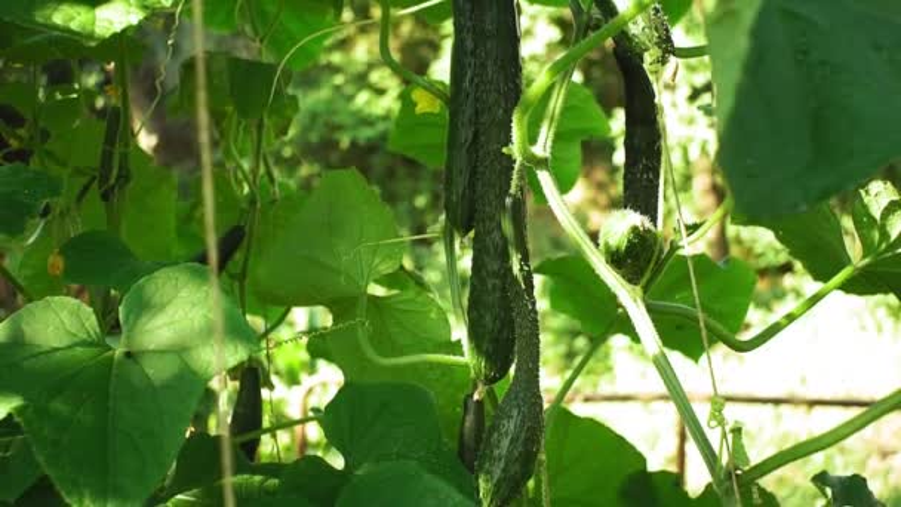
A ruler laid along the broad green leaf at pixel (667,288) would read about 0.20 metres.
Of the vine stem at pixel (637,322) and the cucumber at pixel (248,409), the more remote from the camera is the cucumber.
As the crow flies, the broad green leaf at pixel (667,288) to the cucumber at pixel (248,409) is 0.45 metres.
